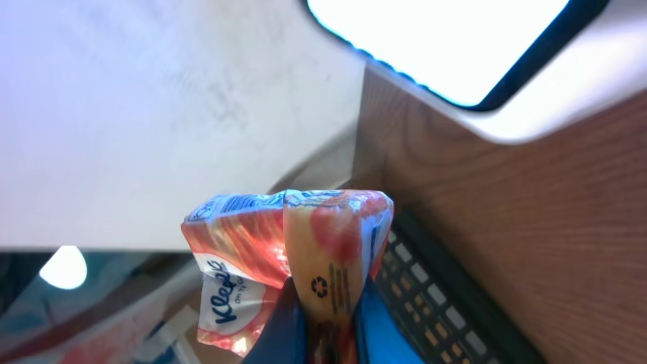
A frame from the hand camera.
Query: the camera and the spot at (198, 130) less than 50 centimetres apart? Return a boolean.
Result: True
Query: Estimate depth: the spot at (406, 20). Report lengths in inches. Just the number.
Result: 3.8
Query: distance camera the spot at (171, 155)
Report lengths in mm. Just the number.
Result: 271
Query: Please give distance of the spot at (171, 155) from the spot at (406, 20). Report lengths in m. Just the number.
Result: 0.232
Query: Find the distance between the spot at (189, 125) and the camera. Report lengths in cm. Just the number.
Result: 25.1
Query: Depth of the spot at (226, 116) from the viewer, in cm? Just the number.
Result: 26.8
